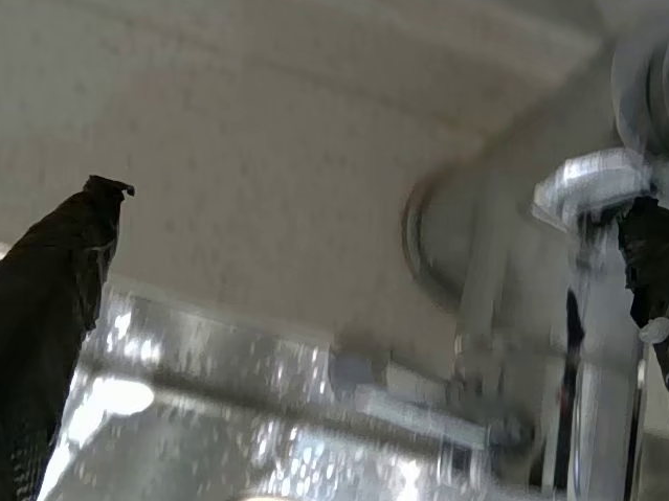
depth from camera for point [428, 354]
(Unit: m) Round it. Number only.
0.22
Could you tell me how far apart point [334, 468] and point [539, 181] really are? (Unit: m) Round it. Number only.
0.29
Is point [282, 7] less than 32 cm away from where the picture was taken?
yes
